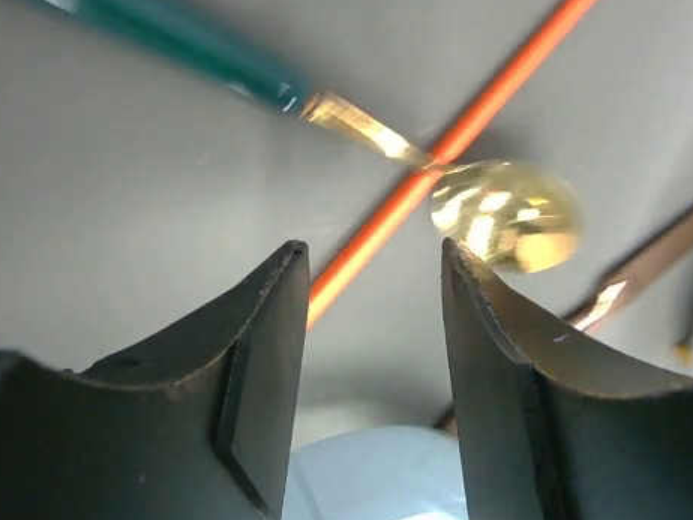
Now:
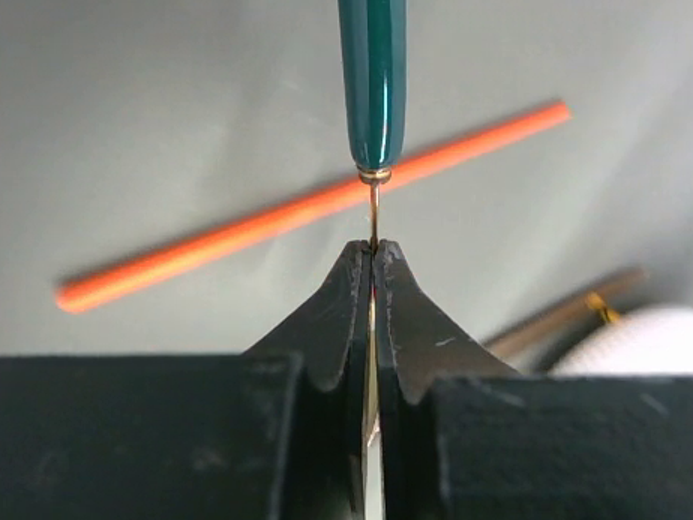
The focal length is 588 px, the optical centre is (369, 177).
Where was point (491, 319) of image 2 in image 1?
[624, 228]
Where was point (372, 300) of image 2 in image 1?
on the gripper
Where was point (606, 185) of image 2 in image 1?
out of view
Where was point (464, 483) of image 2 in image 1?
on the gripper
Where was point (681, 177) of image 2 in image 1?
out of view
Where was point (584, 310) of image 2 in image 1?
out of view
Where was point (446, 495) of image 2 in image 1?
on the gripper
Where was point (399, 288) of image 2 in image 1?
on the gripper
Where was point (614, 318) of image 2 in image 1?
out of view
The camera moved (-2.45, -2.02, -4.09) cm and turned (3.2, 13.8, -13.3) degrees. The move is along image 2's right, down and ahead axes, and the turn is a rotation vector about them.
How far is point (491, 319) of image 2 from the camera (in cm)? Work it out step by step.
In image 1: (624, 228)
Lens distortion: small
Without the rotation = (624, 228) rotated by (-3.2, -13.8, 13.3) degrees = (451, 295)
Parallax in x = 451 − 491 = -40 px
Pixels from centre = 451 − 369 = 82 px
Depth = (focal length × move right − pixels from centre × move ahead) / parallax = (588 × (-2.45) − 82 × (-4.09)) / (-40) = (-1440.6 − (-335.38)) / (-40) = -1105.22 / (-40) = 27.6 cm
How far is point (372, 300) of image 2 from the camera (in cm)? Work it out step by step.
In image 1: it moves with the camera, so can't triangulate
Depth by eye ≈ 10.5 cm
